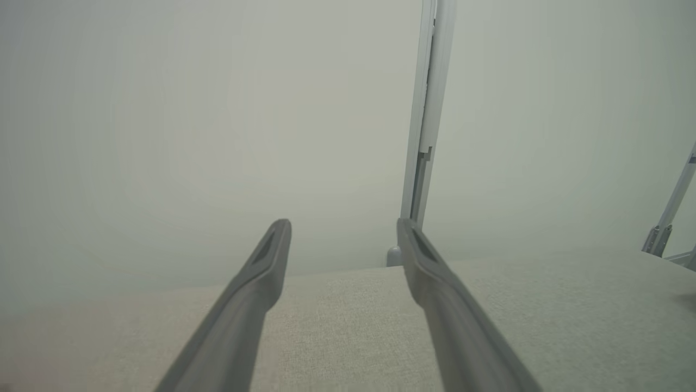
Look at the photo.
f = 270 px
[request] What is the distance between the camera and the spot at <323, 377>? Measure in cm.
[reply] ~23.1 cm
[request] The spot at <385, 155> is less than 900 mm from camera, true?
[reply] yes
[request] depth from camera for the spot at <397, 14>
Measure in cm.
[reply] ~51.8 cm
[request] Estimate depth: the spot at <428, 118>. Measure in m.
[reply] ~0.619 m
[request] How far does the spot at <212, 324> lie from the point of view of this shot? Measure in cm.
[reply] ~6.2 cm
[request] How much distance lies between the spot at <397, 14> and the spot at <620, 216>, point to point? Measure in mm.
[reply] ~985 mm
